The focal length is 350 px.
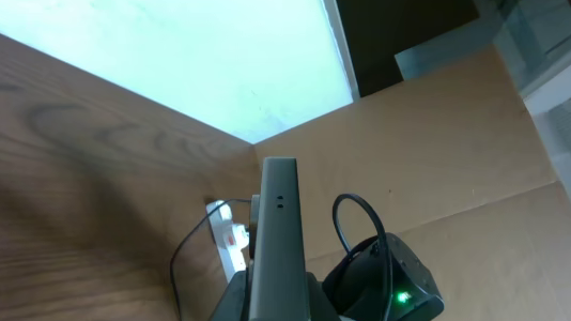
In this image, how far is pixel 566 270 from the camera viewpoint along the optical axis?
0.844 meters

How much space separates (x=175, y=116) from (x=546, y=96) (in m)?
2.737

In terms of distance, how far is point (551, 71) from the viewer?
2008 mm

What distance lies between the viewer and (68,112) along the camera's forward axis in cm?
45.4

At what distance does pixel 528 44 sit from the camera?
2.869 metres

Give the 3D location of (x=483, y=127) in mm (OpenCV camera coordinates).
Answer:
(539, -88, 940)

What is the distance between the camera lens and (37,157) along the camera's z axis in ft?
1.263

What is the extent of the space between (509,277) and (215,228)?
2.492ft

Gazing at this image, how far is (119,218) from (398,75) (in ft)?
2.861

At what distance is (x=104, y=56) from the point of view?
497 millimetres

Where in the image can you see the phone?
(280, 233)

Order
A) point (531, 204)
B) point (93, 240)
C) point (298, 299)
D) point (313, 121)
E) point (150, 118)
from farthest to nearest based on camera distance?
point (313, 121)
point (531, 204)
point (150, 118)
point (93, 240)
point (298, 299)

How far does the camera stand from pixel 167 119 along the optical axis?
690 millimetres

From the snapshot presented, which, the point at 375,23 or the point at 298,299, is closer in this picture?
the point at 298,299

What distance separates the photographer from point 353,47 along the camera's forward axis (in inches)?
34.82

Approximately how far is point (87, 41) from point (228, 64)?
0.238m

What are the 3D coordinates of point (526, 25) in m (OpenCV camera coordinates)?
(1.996, -1.119, 2.870)

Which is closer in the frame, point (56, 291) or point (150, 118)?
point (56, 291)

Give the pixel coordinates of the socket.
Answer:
(226, 238)
